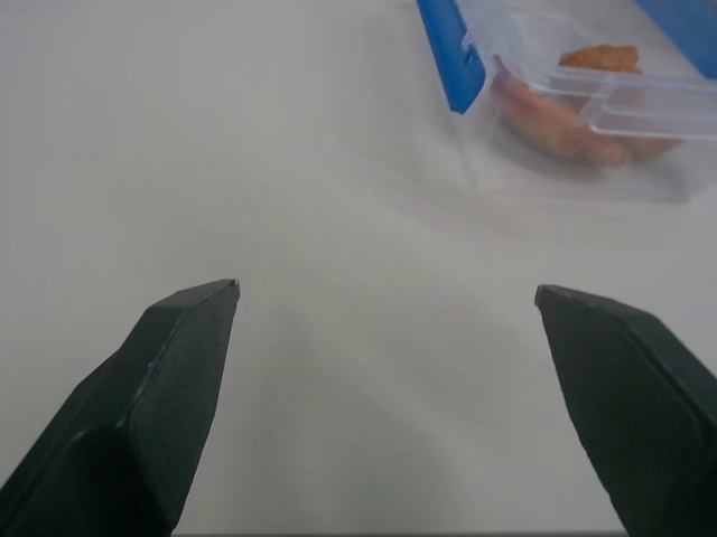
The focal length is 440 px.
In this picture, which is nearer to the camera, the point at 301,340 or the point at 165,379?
the point at 165,379

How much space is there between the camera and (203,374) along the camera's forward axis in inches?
3.06

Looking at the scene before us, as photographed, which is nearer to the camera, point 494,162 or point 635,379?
point 635,379

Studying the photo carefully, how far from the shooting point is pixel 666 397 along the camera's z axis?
0.200 feet

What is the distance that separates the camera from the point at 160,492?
6.2 centimetres

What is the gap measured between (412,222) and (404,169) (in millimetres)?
31

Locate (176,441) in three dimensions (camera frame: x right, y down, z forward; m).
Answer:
(-0.028, 0.026, 0.067)

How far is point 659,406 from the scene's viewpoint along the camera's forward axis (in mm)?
62

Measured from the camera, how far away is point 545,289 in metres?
0.097

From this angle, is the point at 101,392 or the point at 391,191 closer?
the point at 101,392

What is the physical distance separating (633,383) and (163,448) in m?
0.071

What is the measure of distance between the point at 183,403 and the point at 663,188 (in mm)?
218

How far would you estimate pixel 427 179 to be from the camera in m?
0.187

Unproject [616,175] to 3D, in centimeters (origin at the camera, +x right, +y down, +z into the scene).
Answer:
(11.7, -4.3, 19.9)

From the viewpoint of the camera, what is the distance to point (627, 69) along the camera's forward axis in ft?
0.677

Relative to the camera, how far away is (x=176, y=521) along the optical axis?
0.067m

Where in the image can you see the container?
[583,91]
